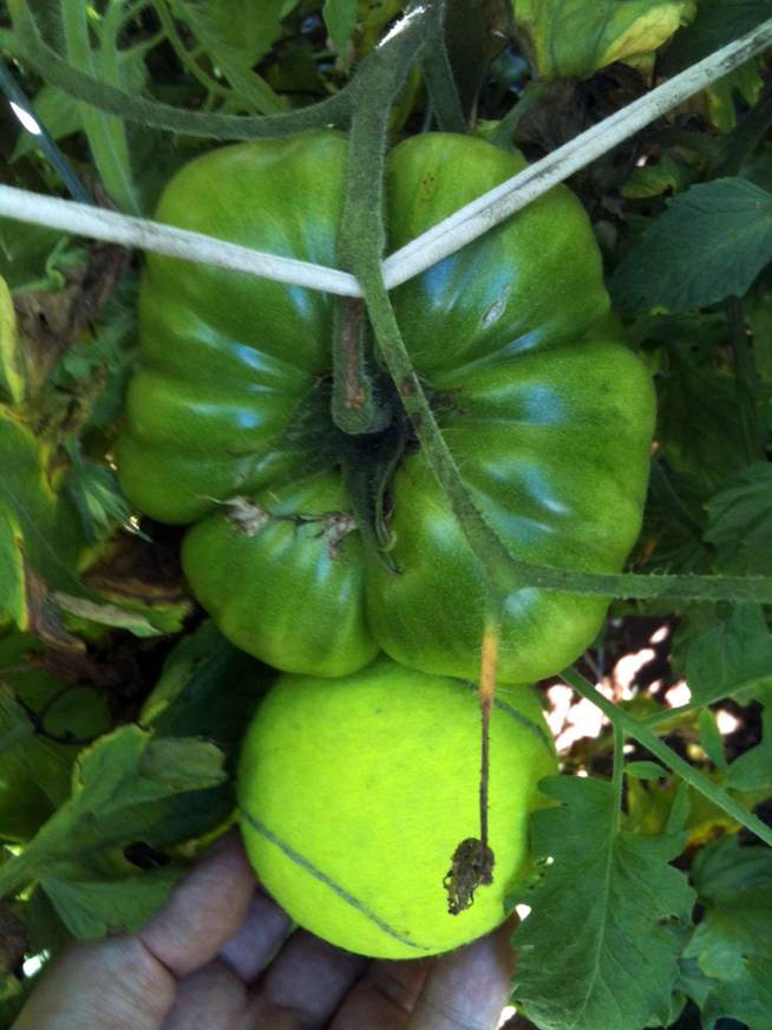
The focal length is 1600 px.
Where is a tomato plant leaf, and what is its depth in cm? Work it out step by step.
Position in the image: (123, 794)
Edges: (0, 872), (208, 742)
Apparent size = sqrt((208 - 0)^2 + (872 - 742)^2) = 245 px
Real size ≈ 5.3 cm
Depth = focal length * real size / apparent size = 1600 * 5.3 / 245 = 34.6 cm
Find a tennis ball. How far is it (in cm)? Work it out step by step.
Position in the image: (387, 802)
Edges: (246, 845), (553, 755)
Apparent size = sqrt((553 - 246)^2 + (845 - 755)^2) = 320 px
Real size ≈ 6.7 cm
Depth = focal length * real size / apparent size = 1600 * 6.7 / 320 = 33.5 cm
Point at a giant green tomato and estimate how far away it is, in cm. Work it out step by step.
Position in the image: (472, 373)
Edges: (170, 184), (590, 638)
Apparent size = sqrt((590 - 170)^2 + (638 - 184)^2) = 618 px
Real size ≈ 12.1 cm
Depth = focal length * real size / apparent size = 1600 * 12.1 / 618 = 31.3 cm
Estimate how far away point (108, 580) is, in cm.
33.1
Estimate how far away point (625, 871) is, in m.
0.332
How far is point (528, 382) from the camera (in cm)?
31.0
